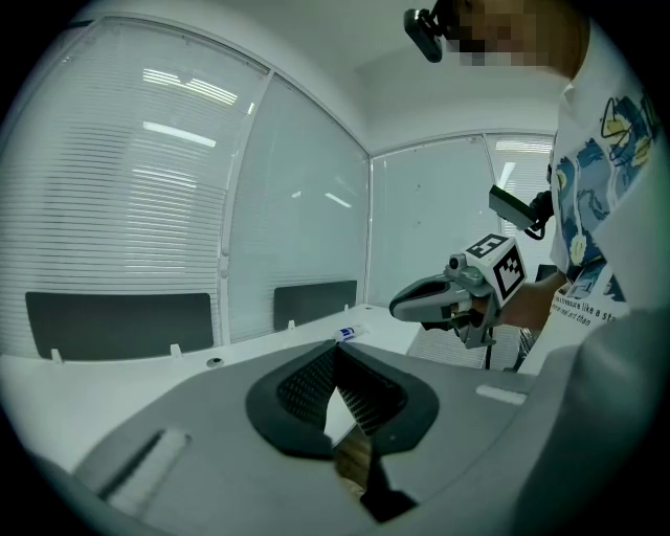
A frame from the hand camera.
<question>Find the distance between point (384, 137) and the camera. I need it in cm.</question>
<answer>About 136.0 cm.</answer>
<question>Judging by depth only, is point (269, 250) nearer to the viewer than point (379, 247)? Reply YES or NO.</question>
<answer>YES</answer>
<question>Can you tell if point (202, 275) is closer to the camera than point (359, 180)? Reply YES or NO.</question>
<answer>YES</answer>
